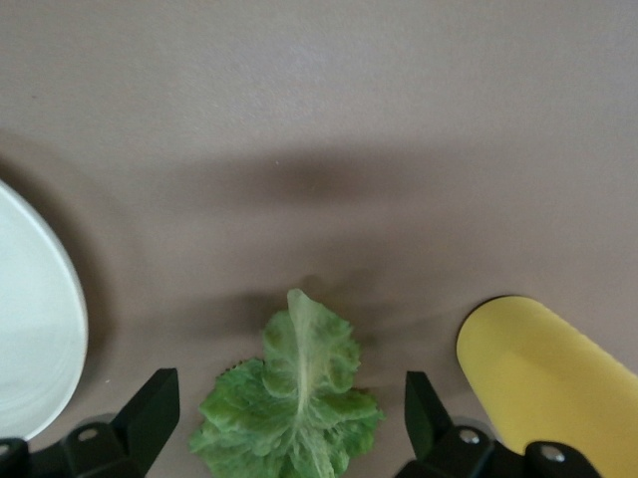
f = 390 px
> Work out how far the gripper fingertips are from the white plate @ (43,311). Report lengths in cm.
16.8 cm
> Approach-axis distance from fingertips to the leaf, please. Report lengths in cm.
7.3 cm
> To get the tool pointing straight at the leaf, which way do I go and by how much (cm)?
1.2 cm left, then 5.9 cm down
